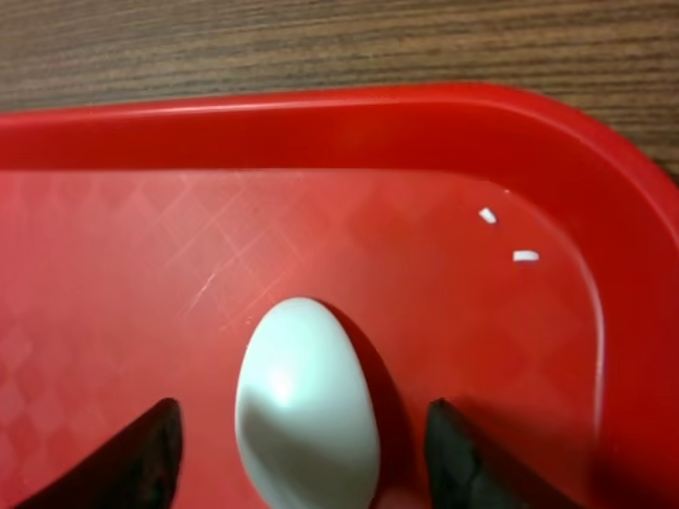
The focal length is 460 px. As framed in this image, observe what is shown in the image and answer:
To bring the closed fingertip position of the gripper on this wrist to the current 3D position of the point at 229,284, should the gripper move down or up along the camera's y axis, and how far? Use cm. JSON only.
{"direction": "up", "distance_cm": 2.7}

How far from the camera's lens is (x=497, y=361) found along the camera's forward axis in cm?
10.0

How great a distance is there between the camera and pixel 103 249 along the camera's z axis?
0.440 ft

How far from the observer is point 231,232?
12.1 cm

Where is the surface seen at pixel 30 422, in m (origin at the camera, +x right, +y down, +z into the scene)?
(-0.098, 0.053, 0.137)

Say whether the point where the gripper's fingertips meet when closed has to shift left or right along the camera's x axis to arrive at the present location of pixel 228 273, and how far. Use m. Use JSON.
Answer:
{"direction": "left", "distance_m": 0.022}

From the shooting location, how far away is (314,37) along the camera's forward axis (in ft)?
0.403

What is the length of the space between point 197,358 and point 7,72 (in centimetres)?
13.3

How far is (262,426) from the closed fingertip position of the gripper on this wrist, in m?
0.012

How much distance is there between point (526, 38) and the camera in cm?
10.6

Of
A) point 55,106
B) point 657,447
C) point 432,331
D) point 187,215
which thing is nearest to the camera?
point 657,447

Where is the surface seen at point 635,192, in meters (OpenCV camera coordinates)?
(0.051, -0.011, 0.083)

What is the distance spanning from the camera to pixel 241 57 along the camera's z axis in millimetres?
129

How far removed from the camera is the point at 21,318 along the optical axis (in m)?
0.142

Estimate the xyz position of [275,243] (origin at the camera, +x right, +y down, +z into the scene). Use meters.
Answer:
(-0.017, -0.003, 0.117)

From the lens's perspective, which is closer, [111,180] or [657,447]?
[657,447]

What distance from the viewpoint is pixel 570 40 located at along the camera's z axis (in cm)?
10.4

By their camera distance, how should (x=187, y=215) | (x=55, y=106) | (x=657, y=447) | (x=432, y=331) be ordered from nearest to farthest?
(x=657, y=447), (x=432, y=331), (x=187, y=215), (x=55, y=106)

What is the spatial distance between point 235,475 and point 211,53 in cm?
11.8

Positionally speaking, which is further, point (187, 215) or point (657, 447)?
point (187, 215)

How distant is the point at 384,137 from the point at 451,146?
0.049 ft

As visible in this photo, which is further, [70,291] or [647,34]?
[70,291]

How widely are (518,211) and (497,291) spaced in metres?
0.018

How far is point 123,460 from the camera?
0.210ft

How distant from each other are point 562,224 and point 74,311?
0.445 feet

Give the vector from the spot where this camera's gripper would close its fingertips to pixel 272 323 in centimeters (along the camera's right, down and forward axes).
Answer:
(-0.9, -1.8, 1.5)

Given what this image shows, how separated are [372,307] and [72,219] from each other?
10.0 centimetres
